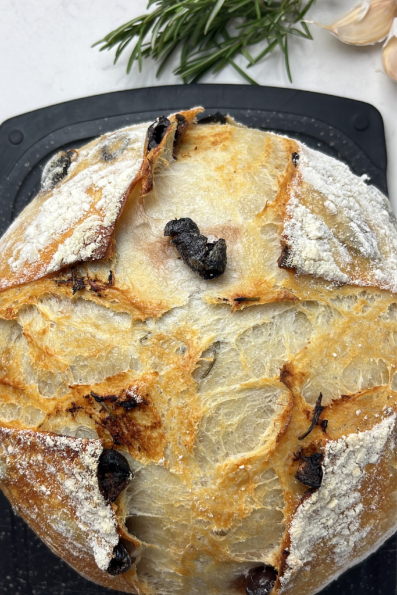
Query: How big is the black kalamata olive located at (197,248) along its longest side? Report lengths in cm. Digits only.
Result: 3.1
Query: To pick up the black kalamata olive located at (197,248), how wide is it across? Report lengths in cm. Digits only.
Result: 1.8
